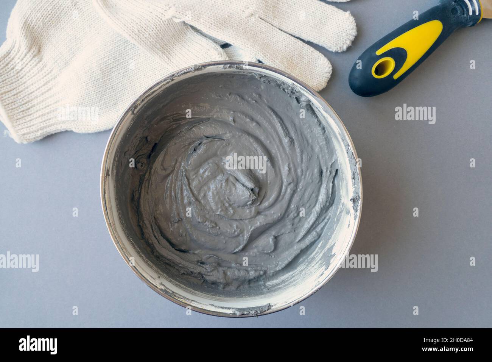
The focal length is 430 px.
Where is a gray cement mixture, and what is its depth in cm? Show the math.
Location: (223, 197)
Opposite edges: (140, 116), (325, 248)
Size in the image = sqrt((325 - 140)**2 + (248 - 116)**2) = 227 px
True size ~ 17.9 cm
Depth = focal length * true size / size in the image = 430 * 17.9 / 227 = 33.9 cm
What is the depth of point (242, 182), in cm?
33.7
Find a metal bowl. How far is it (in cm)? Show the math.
Location: (242, 300)
Opposite edges: (101, 197), (358, 213)
Size in the image = sqrt((358 - 101)**2 + (213 - 197)**2) = 257 px
True size ~ 18.6 cm
Depth = focal length * true size / size in the image = 430 * 18.6 / 257 = 31.1 cm
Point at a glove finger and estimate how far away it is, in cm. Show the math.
Location: (267, 45)
Opposite edges: (188, 11), (330, 74)
Size in the image = sqrt((330 - 188)**2 + (74 - 11)**2) = 155 px
True size ~ 12.8 cm
Depth = focal length * true size / size in the image = 430 * 12.8 / 155 = 35.5 cm
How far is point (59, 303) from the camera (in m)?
0.371
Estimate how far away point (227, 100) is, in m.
0.339
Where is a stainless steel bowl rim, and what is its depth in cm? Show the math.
Location: (183, 72)
Opposite edges: (204, 62), (242, 316)
Size in the image = sqrt((242 - 204)**2 + (316 - 62)**2) = 257 px
True size ~ 17.6 cm
Depth = focal length * true size / size in the image = 430 * 17.6 / 257 = 29.4 cm
